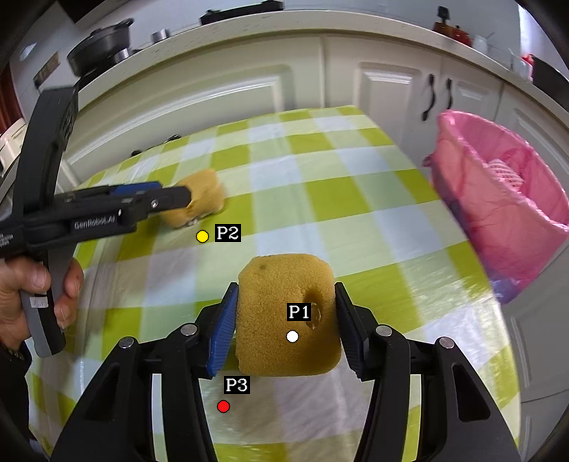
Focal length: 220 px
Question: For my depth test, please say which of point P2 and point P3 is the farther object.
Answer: Point P2 sits farther back.

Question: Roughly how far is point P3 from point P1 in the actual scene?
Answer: approx 84 millimetres

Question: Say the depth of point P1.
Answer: Around 97 millimetres.

